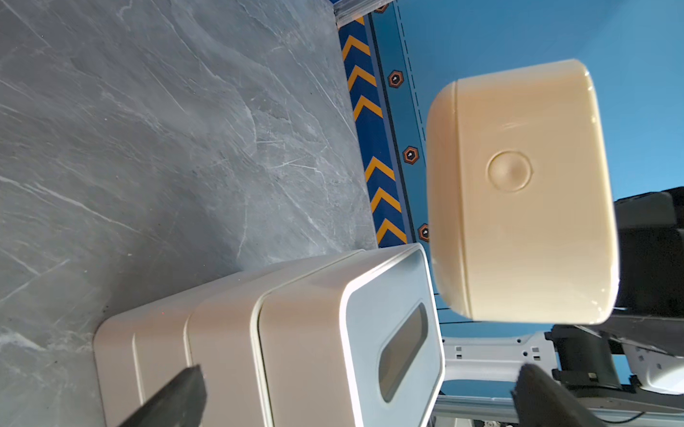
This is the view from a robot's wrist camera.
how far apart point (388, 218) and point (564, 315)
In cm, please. ~75.5 centimeters
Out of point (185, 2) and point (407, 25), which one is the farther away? point (407, 25)
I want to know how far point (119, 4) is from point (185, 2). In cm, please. ~9.3 centimeters
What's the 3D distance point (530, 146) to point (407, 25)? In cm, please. ~82.0 centimeters
